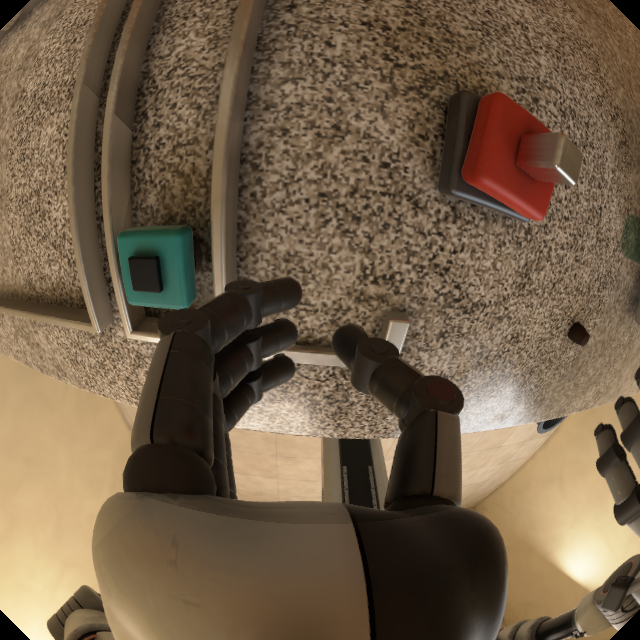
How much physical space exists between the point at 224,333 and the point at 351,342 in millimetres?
59

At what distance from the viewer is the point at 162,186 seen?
0.172 m

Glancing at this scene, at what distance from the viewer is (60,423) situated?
99.3 centimetres

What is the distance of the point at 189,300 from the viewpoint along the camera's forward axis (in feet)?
0.600

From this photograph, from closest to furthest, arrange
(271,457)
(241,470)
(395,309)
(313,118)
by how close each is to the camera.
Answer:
1. (313,118)
2. (395,309)
3. (271,457)
4. (241,470)

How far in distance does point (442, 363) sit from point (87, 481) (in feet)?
7.842

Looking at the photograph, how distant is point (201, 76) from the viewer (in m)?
0.126

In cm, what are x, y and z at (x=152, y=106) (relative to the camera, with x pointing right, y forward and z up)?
(-14.2, 13.4, 18.1)

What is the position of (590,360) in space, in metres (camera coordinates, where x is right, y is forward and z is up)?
(0.484, 0.280, -0.072)

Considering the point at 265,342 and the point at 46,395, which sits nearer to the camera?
the point at 265,342

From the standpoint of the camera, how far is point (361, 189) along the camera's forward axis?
0.180m

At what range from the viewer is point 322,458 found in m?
0.840

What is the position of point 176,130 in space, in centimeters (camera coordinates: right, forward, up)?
(-11.7, 14.9, 15.4)

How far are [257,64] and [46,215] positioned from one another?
288 mm

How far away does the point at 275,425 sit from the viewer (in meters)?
0.314

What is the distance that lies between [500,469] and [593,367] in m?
3.266

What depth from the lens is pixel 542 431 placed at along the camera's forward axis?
138.6 centimetres

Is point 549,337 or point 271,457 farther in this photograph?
point 271,457

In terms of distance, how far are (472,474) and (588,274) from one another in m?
3.154

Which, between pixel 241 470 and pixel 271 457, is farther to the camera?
pixel 241 470

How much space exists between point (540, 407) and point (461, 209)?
395 mm

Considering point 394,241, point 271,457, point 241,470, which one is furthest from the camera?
point 241,470

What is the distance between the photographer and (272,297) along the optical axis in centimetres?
10.7
